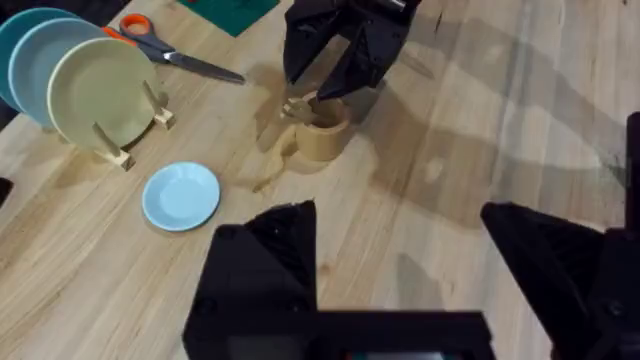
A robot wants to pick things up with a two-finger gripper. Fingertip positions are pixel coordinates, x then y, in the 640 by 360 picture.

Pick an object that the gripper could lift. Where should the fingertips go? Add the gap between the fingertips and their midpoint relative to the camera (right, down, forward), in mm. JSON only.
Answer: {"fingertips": [[143, 221], [221, 176]], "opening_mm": 90, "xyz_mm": [-142, 16, 388]}

